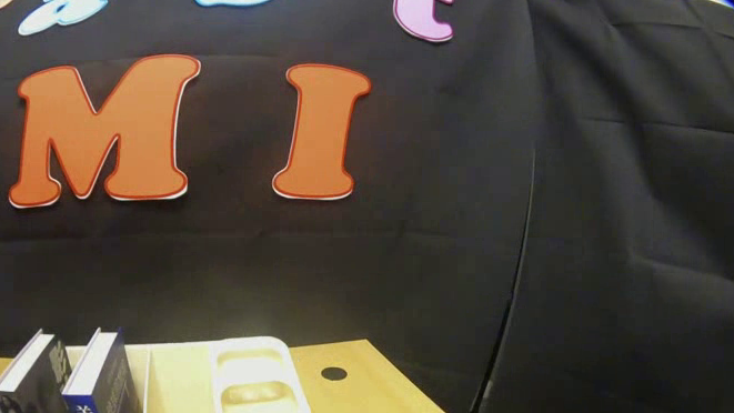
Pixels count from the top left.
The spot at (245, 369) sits 380 mm from the camera.
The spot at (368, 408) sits 524 mm from the camera.
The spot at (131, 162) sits 513 mm from the camera.
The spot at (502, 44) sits 776 mm from the camera.
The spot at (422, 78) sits 715 mm from the camera.
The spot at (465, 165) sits 791 mm from the camera.
